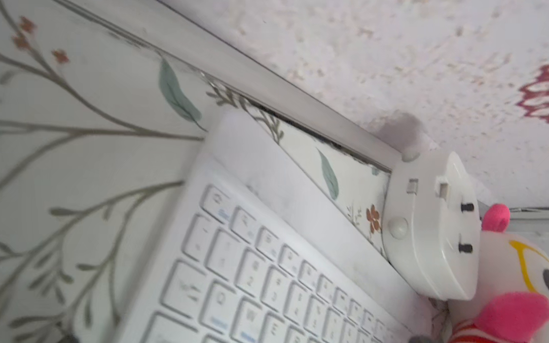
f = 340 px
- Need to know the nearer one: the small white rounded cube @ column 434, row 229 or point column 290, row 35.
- point column 290, row 35
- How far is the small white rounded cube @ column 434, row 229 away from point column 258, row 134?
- roughly 5.3 inches
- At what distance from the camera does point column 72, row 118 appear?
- roughly 3.6 inches
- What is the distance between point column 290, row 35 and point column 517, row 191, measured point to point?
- roughly 15.5 inches
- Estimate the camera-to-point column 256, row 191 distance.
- roughly 5.5 inches
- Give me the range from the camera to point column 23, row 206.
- roughly 3.2 inches
